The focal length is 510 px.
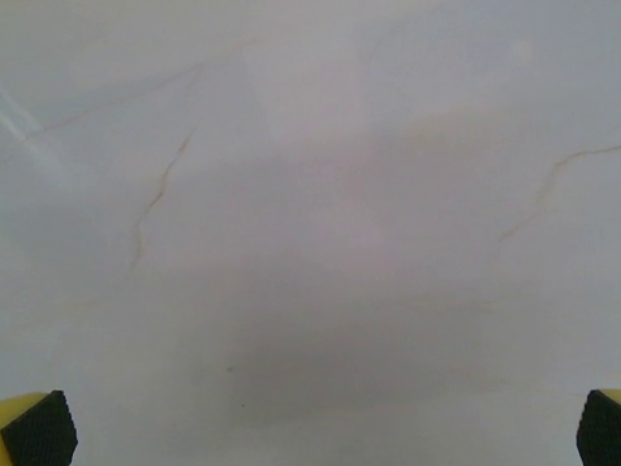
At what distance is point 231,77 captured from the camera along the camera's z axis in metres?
0.337

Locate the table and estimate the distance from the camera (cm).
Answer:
[326, 176], 27.3 cm

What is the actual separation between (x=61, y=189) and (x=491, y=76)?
264 millimetres

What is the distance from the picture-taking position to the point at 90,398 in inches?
9.18

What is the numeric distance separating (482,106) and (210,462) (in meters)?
0.220

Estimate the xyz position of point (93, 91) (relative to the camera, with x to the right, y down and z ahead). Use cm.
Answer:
(-15.6, -10.1, 36.5)

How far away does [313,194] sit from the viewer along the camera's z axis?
268 mm

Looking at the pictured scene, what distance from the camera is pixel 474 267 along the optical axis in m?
0.226

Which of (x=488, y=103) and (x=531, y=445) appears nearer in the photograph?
(x=531, y=445)

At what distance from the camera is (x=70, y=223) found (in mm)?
297

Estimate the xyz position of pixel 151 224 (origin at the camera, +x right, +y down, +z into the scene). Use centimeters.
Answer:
(-8.7, -0.5, 28.2)

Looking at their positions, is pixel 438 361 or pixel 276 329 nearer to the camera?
pixel 438 361

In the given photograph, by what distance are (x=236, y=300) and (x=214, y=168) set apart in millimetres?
88

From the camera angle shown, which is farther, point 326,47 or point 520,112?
point 326,47

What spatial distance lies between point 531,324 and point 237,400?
12.6 cm

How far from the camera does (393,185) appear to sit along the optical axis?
26.0 cm

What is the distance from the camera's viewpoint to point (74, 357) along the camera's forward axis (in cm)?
24.7

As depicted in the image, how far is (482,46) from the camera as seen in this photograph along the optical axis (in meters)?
0.300
